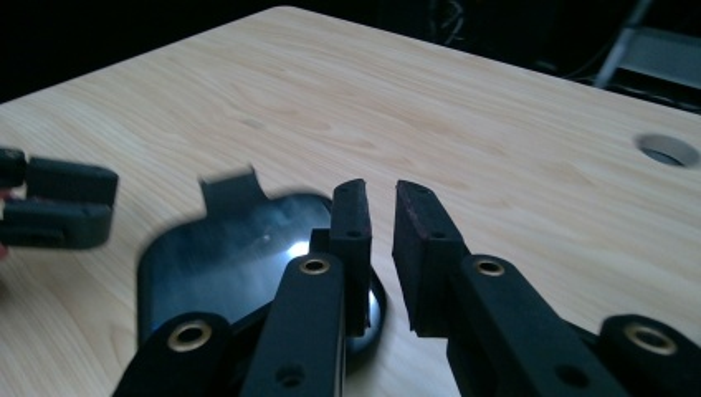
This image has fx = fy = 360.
Operator: What's the camera's distance to point (x=554, y=37) in cm? Format: JSON
Robot: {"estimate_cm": 134.1}
Operator: What depth does the camera see the black lid at (x=240, y=255) at in cm? Format: JSON
Robot: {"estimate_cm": 12.8}
Operator: If I'm looking through this camera, how far away is point (x=571, y=60) in cm? Format: JSON
Robot: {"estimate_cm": 150.1}
Operator: How far away from the viewer does point (x=546, y=141) sit in cm? Format: JSON
Robot: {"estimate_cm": 31.7}
